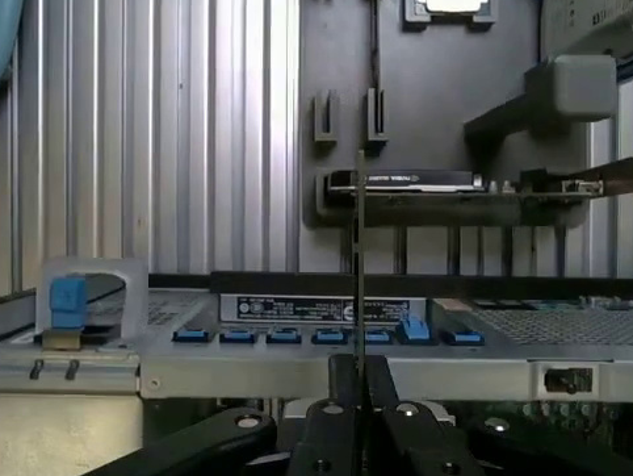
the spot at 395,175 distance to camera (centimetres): 29.7
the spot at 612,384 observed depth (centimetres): 21.2
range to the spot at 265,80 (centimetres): 37.0
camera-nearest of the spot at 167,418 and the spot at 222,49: spot at 167,418
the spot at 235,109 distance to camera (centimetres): 37.0
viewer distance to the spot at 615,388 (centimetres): 21.2
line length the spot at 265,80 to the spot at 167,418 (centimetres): 23.7
